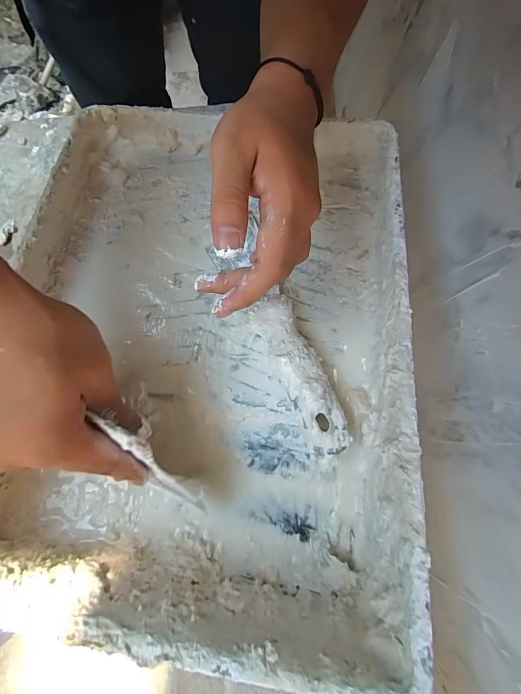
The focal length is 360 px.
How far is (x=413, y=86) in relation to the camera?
1.164 ft

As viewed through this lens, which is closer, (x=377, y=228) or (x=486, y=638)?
(x=377, y=228)

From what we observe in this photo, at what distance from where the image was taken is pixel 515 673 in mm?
325

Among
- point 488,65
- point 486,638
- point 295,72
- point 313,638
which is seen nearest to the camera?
point 295,72

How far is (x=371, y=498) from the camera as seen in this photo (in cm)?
26.6

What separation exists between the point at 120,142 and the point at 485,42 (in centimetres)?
31.9

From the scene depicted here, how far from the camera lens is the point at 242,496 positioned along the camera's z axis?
0.28 meters

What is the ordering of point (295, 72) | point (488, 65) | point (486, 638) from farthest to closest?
1. point (486, 638)
2. point (488, 65)
3. point (295, 72)

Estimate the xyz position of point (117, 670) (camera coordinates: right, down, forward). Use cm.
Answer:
(-9.6, 20.0, 27.6)

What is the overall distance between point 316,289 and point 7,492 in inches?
10.53

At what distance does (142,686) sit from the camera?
0.900 ft

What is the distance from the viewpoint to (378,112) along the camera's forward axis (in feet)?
1.49

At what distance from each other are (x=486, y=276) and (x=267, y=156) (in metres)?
0.22

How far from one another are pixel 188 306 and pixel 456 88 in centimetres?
30.6

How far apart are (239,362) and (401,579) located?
14.7cm

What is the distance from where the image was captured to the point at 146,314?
0.906 ft

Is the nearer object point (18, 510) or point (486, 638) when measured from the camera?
point (18, 510)

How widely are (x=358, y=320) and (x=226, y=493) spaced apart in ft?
0.52

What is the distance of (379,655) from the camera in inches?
8.55

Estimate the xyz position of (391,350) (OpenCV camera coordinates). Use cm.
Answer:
(8.0, -0.3, 23.5)

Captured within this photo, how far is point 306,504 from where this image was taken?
11.18 inches

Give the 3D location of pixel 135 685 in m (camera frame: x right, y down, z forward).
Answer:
(-0.084, 0.206, 0.275)
